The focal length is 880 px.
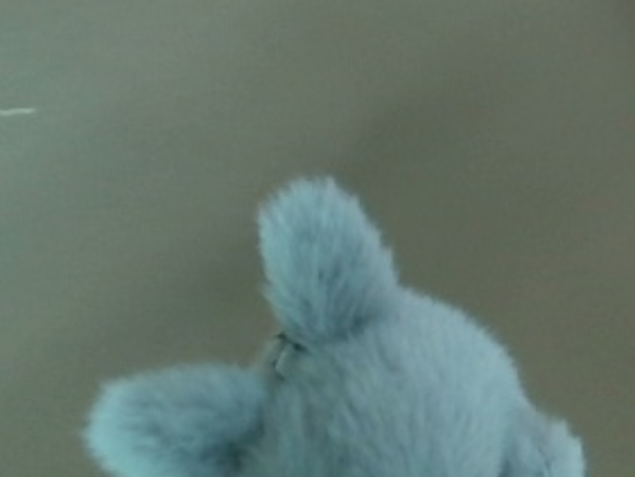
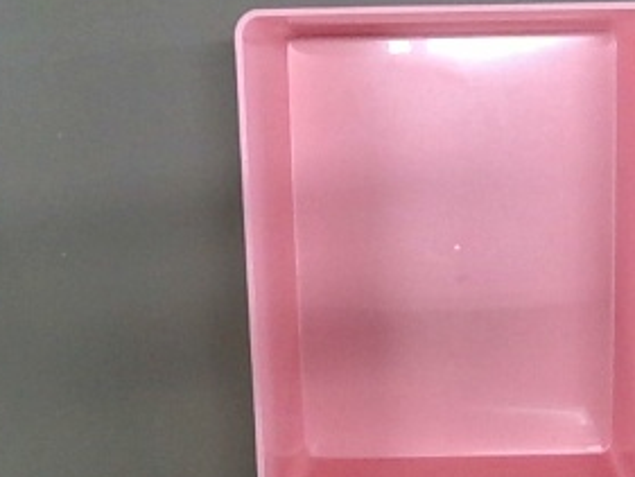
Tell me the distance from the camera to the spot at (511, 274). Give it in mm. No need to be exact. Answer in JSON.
{"estimate_mm": 593}
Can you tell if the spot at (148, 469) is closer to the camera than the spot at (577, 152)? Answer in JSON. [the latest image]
{"estimate": false}
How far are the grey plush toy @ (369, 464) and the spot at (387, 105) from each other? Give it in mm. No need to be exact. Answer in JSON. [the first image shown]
{"estimate_mm": 239}
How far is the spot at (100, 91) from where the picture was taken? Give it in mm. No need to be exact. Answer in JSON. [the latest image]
{"estimate_mm": 611}
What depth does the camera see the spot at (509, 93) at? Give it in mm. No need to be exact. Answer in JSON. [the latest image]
{"estimate_mm": 568}
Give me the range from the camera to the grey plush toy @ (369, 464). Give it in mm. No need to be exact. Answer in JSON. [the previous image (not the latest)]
{"estimate_mm": 131}
